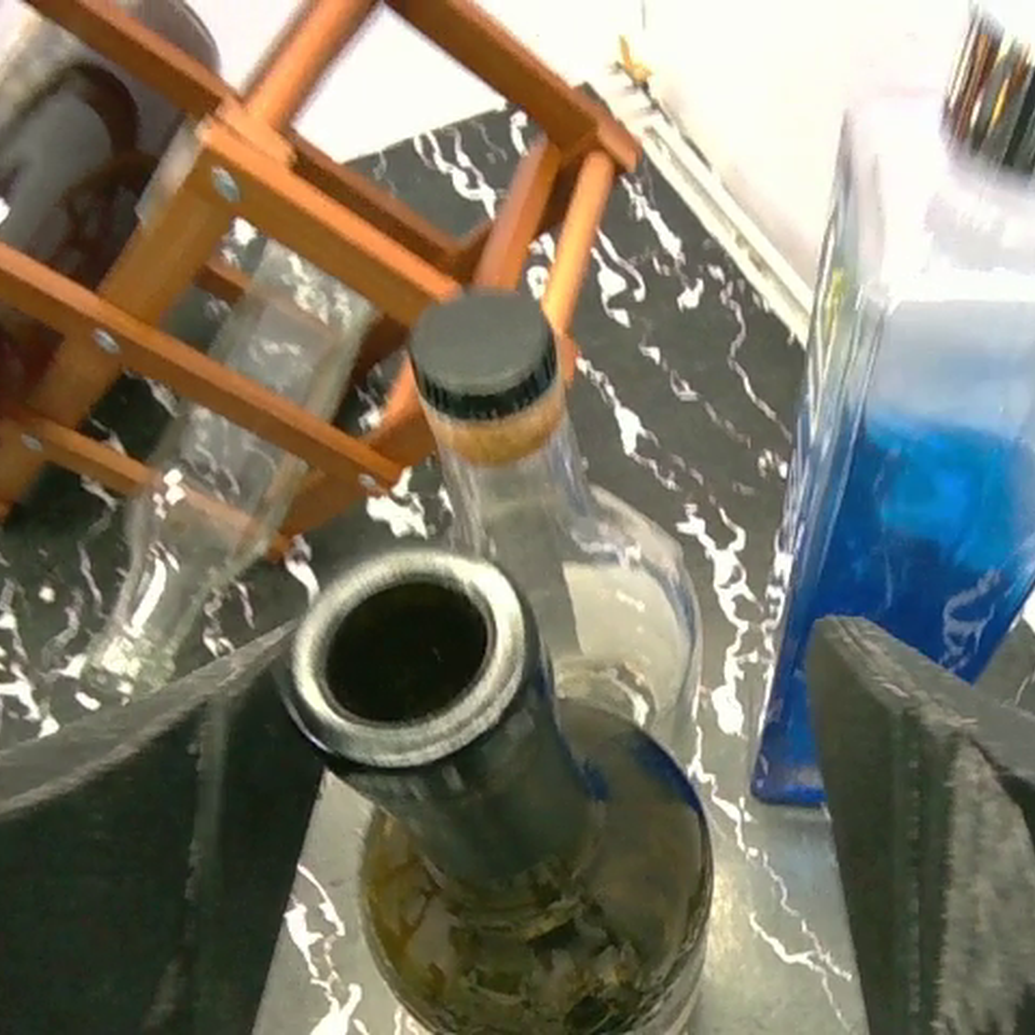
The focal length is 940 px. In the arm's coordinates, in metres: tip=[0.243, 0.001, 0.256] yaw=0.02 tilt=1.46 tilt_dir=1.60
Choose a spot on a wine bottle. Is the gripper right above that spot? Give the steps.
Wine bottle: at (50, 160)
Going straight down, the gripper lands at: (600, 733)
Offset right in the picture ≈ -0.223 m
Offset up in the picture ≈ 0.262 m
Picture right, in the arm's axes = (cos(yaw), sin(yaw)) = (cos(0.02), sin(0.02)) = (1.000, 0.020)
Picture up, in the arm's axes = (-sin(yaw), cos(yaw)) = (-0.020, 1.000)
Move = offset right × picture right + offset up × picture up = -0.223 × (1.000, 0.020) + 0.262 × (-0.020, 1.000) = (-0.228, 0.258) m
Target = tip + move = (0.243, 0.001) + (-0.228, 0.258) = (0.015, 0.259) m
Distance to move = √((-0.228)² + 0.258²) = 0.344 m
Lined up (within 0.02 m)? 0.344 ≥ 0.02, so no
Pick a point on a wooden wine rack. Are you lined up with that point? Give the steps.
Wooden wine rack: at (259, 177)
Going straight down, the gripper lands at: (600, 733)
Offset right in the picture ≈ -0.091 m
Offset up in the picture ≈ 0.154 m
Picture right, in the arm's axes = (cos(yaw), sin(yaw)) = (cos(0.02), sin(0.02)) = (1.000, 0.020)
Picture up, in the arm's axes = (-sin(yaw), cos(yaw)) = (-0.020, 1.000)
Move = offset right × picture right + offset up × picture up = -0.091 × (1.000, 0.020) + 0.154 × (-0.020, 1.000) = (-0.094, 0.152) m
Target = tip + move = (0.243, 0.001) + (-0.094, 0.152) = (0.149, 0.153) m
Distance to move = √((-0.094)² + 0.152²) = 0.179 m
Lined up (within 0.02 m)? 0.179 ≥ 0.02, so no
